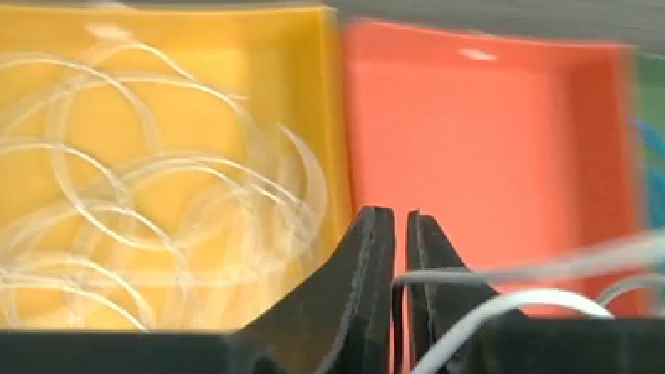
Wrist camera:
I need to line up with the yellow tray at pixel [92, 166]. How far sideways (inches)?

5.5 in to the left

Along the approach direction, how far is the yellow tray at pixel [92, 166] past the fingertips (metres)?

0.100 m

